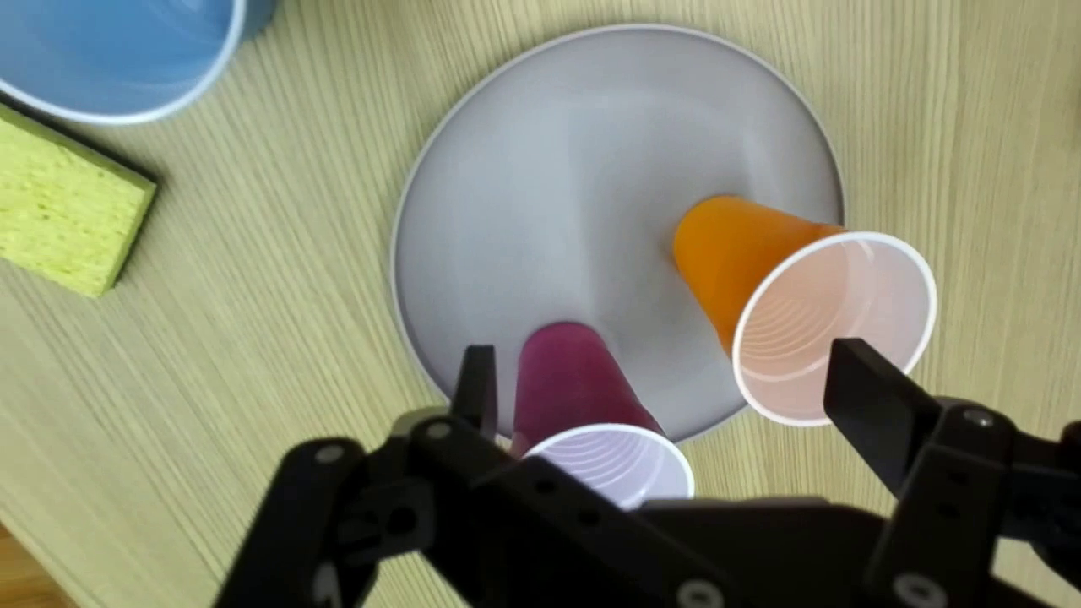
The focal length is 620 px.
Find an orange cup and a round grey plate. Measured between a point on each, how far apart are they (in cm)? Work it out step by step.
Orange cup: pixel (797, 281), depth ~ 31.7 cm
Round grey plate: pixel (636, 119), depth ~ 33.0 cm
Difference across the image ~ 11.9 cm
Depth difference = 33.0 - 31.7 = 1.3 cm
Distance = sqrt(difference across the image**2 + depth difference**2) = sqrt(11.9**2 + 1.3**2) = 12.0 cm
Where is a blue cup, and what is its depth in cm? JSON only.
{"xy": [111, 62], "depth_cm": 21.2}
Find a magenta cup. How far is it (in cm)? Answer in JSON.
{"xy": [587, 427], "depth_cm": 26.5}
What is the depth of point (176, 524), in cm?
41.9
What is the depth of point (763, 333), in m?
0.316
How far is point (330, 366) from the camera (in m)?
0.381
